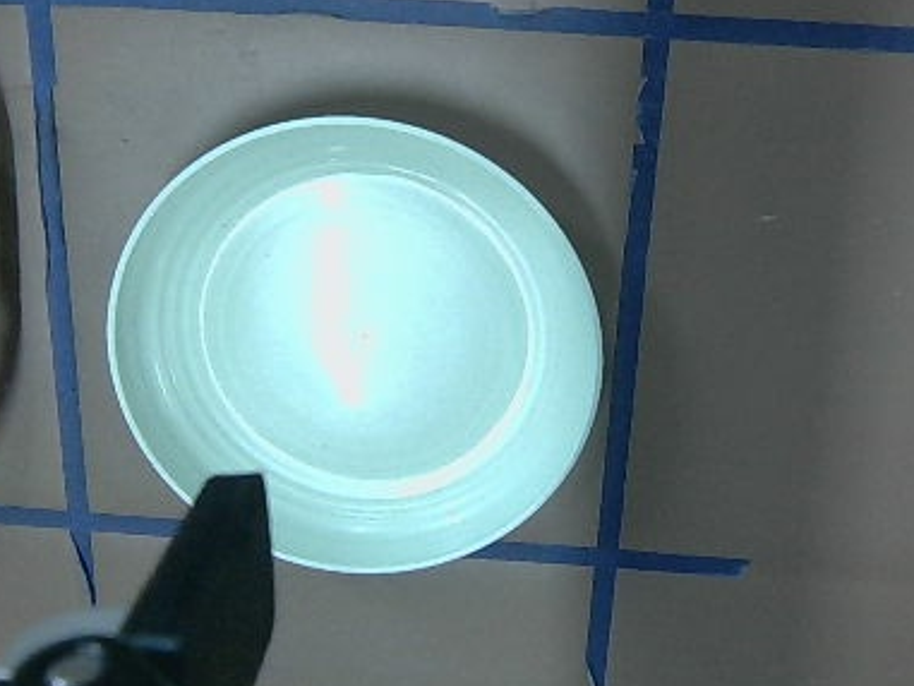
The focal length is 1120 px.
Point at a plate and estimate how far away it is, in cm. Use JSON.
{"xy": [351, 317], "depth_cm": 45.8}
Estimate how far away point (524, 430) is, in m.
0.466
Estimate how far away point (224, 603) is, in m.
0.124
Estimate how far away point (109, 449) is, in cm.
49.1
